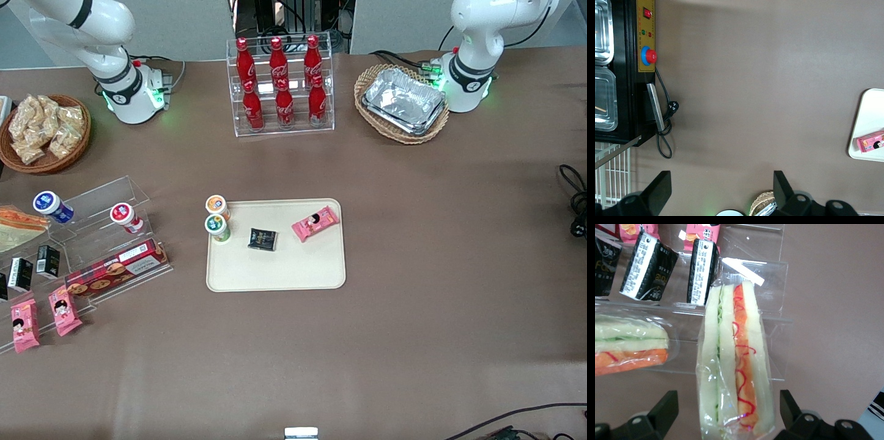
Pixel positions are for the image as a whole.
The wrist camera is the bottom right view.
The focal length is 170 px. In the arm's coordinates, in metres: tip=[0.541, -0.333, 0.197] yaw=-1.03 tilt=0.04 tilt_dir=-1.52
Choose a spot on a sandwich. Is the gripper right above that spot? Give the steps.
Sandwich: at (733, 372)
Spot straight below the gripper: (730, 391)
Error right in the image ~ 0.003 m
Error up in the image ~ 0.027 m
Image right, in the arm's axes = (cos(yaw), sin(yaw)) = (cos(-1.03), sin(-1.03)) = (0.515, -0.857)
Image up, in the arm's axes = (-sin(yaw), cos(yaw)) = (0.857, 0.515)
Move = error right * image right + error up * image up = 0.003 * (0.515, -0.857) + 0.027 * (0.857, 0.515) = (0.025, 0.011) m
Goal = tip + move = (0.541, -0.333) + (0.025, 0.011) = (0.566, -0.322) m
Distance to move = sqrt(0.025**2 + 0.011**2) = 0.027 m
Lined up (within 0.02 m)? 0.027 >= 0.02, so no
